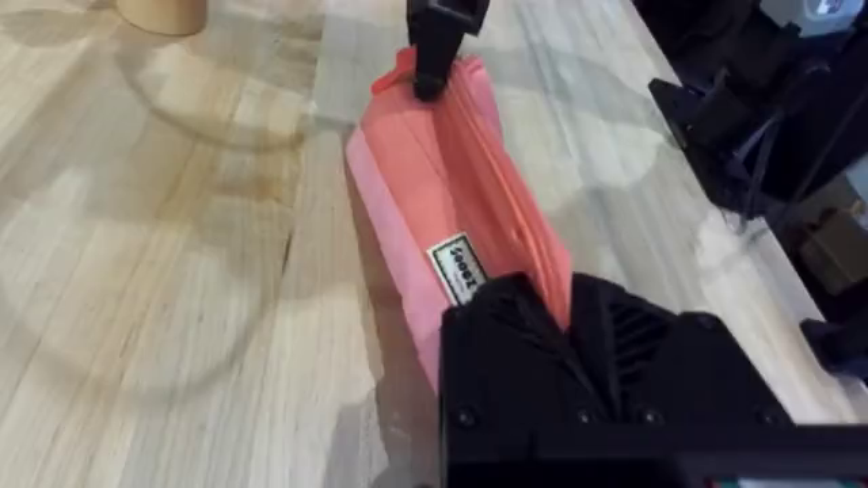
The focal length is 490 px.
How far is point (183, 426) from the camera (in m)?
0.206
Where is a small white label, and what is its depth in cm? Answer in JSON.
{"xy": [453, 256], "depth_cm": 22.6}
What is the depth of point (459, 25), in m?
0.252
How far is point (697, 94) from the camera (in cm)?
59.3
